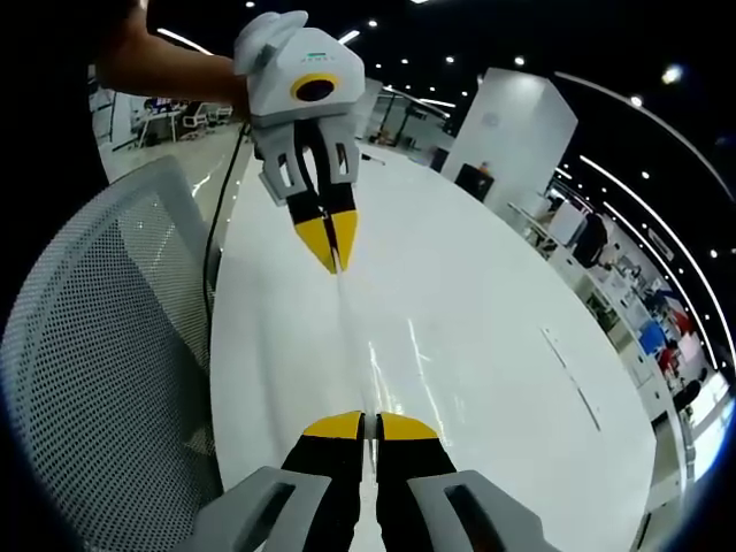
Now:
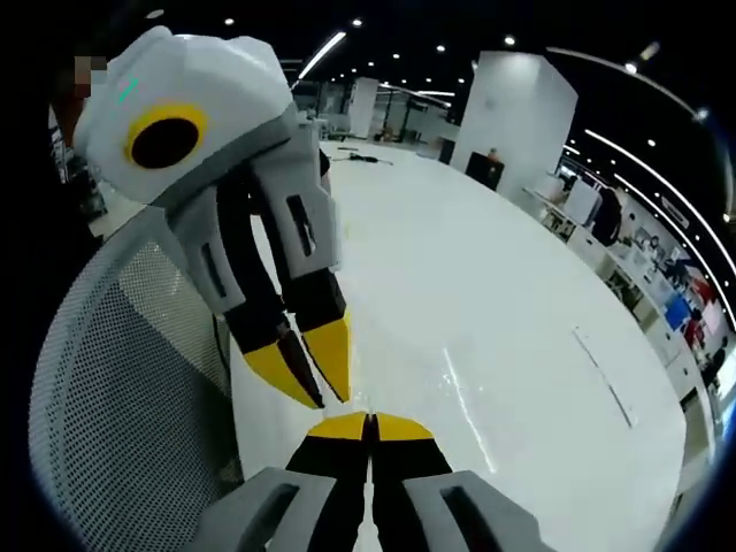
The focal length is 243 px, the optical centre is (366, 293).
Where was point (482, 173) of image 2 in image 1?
[472, 184]
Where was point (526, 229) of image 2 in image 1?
[507, 240]
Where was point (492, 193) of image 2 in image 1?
[479, 204]
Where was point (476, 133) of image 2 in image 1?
[470, 146]
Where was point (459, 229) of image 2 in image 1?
[443, 230]
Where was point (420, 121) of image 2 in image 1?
[417, 128]
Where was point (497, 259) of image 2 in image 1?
[476, 261]
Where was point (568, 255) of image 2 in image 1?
[547, 269]
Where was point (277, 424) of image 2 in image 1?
[257, 382]
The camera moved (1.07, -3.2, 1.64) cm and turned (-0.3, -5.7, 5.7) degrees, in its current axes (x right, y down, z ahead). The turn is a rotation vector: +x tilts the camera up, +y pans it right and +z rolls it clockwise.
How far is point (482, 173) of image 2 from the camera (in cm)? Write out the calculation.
In image 1: (472, 184)
Lens distortion: too large to triangulate
Estimated depth: about 187.0 cm
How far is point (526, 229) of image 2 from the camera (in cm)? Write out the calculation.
In image 1: (507, 240)
Lens distortion: too large to triangulate
Estimated depth: about 78.2 cm
